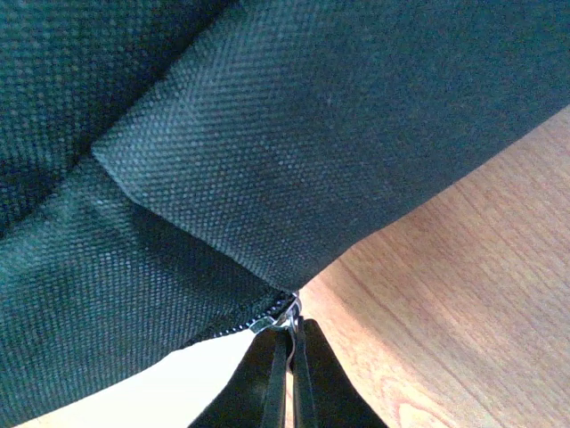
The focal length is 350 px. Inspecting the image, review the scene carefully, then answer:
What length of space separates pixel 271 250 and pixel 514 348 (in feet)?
0.284

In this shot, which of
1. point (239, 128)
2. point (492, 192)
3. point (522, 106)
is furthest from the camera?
point (492, 192)

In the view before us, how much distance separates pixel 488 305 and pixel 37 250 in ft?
0.387

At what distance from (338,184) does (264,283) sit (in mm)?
31

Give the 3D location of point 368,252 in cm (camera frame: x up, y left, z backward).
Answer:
(-1.3, -2.7, -11.2)

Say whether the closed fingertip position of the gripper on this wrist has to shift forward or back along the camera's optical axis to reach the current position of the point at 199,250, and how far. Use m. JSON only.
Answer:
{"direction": "back", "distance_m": 0.020}

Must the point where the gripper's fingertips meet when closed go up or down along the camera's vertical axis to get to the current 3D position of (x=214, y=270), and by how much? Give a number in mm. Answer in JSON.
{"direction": "up", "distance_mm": 21}

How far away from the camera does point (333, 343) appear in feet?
0.389

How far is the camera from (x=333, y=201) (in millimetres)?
74

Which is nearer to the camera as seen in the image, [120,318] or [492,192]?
[120,318]

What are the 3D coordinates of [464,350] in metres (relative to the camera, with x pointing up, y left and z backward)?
(-0.043, -0.056, -0.109)

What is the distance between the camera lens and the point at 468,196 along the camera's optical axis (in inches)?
4.06

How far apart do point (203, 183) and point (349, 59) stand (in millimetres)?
33

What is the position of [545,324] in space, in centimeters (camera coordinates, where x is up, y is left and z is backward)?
(-3.3, -7.7, -10.3)

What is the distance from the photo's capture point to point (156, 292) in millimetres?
73

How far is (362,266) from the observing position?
113mm

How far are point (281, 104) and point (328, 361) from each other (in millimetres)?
50

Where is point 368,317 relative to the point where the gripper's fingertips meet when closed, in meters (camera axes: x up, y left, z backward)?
(-0.001, -0.026, -0.019)

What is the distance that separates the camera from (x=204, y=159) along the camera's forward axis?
61mm

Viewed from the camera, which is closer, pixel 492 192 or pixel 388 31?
pixel 388 31

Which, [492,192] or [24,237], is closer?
[24,237]

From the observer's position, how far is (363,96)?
0.209ft

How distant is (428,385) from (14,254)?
11.9cm

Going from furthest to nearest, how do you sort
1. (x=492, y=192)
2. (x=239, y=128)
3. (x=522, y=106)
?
(x=492, y=192) → (x=522, y=106) → (x=239, y=128)

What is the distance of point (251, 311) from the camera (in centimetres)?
8.9

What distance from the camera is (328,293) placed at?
0.117m

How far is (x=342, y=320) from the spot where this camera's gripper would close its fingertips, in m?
0.028
